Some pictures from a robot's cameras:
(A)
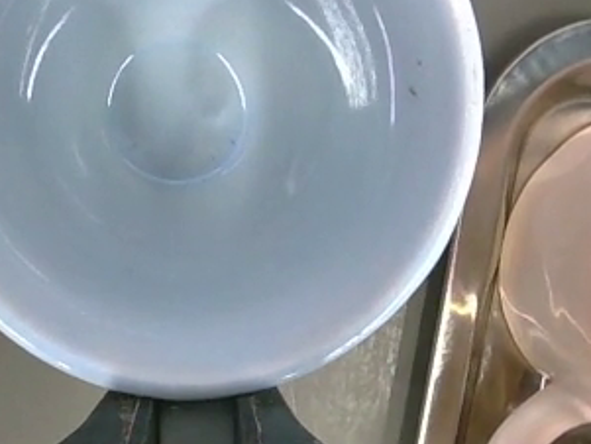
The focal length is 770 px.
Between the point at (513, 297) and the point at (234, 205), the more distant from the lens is the point at (513, 297).
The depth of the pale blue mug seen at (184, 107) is 16.0 centimetres.
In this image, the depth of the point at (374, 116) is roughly 12.9 centimetres.
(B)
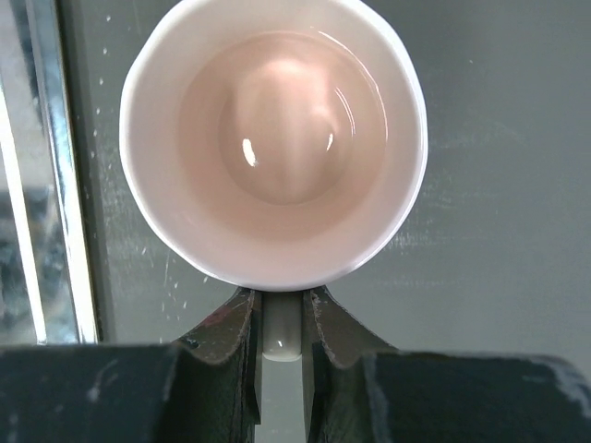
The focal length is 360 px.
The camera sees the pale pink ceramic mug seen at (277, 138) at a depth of 17.6 centimetres.
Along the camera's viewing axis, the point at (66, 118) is 18.9 centimetres out.
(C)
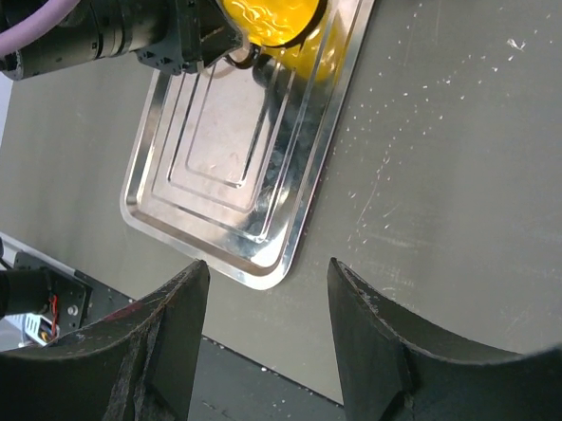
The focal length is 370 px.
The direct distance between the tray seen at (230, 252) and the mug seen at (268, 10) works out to 23.0 centimetres.
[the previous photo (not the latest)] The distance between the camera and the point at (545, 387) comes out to 3.2 centimetres.
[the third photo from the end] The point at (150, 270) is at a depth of 13.8 centimetres.
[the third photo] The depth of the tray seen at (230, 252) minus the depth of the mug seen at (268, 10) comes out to 6.4 centimetres.
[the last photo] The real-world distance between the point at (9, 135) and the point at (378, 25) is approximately 66.1 centimetres.
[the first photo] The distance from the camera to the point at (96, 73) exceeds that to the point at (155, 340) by 2.0 centimetres.
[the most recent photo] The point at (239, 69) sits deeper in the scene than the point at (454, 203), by 11.6 centimetres.
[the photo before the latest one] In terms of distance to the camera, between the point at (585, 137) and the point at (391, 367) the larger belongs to the point at (585, 137).
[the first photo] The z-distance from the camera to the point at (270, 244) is 14.2 centimetres.
